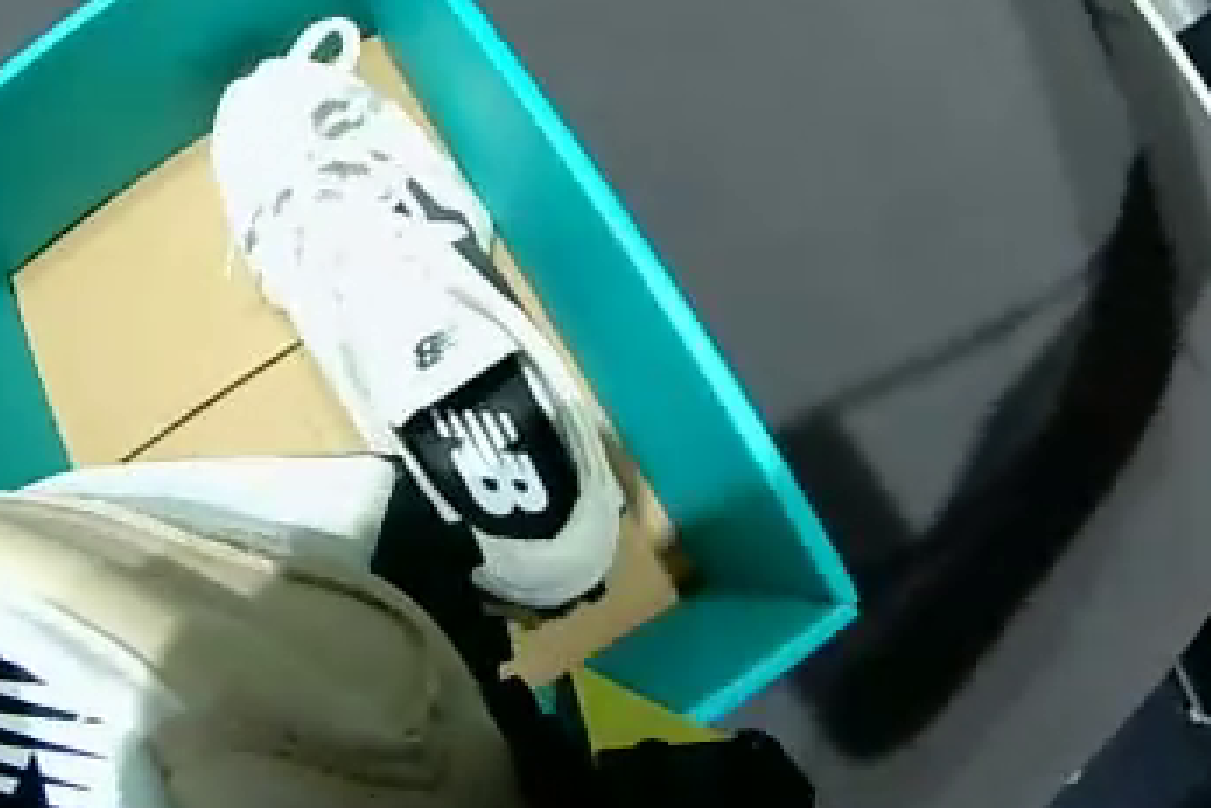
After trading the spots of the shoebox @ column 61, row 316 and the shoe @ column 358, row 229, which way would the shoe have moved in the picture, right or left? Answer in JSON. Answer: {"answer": "left"}
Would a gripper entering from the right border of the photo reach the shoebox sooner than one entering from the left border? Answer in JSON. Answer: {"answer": "no"}
